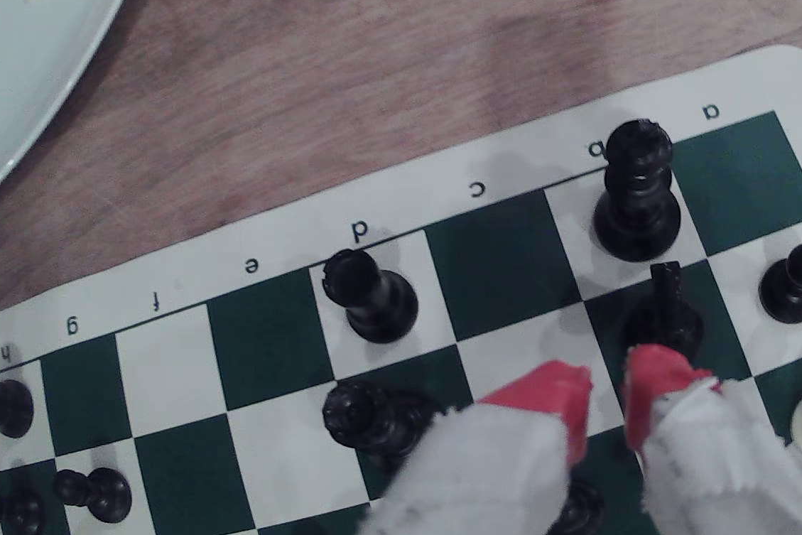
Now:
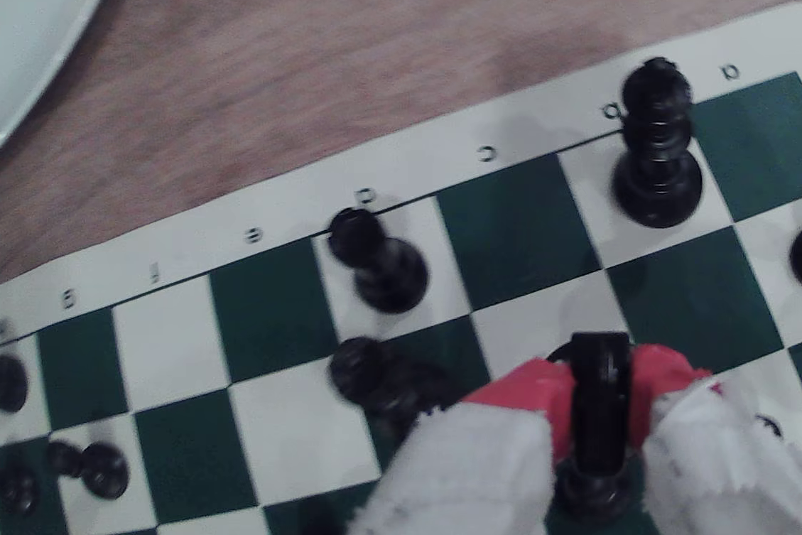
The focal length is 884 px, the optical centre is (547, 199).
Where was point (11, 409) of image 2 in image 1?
[16, 434]
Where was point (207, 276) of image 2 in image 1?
[205, 305]
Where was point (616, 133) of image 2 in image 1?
[599, 171]
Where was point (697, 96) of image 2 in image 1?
[677, 141]
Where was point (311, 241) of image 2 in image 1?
[307, 272]
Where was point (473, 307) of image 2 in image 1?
[459, 338]
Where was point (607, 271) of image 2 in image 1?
[586, 303]
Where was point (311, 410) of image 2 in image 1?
[306, 436]
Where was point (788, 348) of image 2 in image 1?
[755, 377]
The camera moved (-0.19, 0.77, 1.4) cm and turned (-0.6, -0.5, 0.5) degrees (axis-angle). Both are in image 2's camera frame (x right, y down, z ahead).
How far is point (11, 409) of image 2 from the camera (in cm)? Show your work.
Match in image 1: (16, 434)
Lens distortion: too large to triangulate
Estimated depth ≈ 23.3 cm
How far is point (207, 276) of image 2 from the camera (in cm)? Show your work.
Match in image 1: (205, 305)
Lens distortion: too large to triangulate
Estimated depth ≈ 24.6 cm
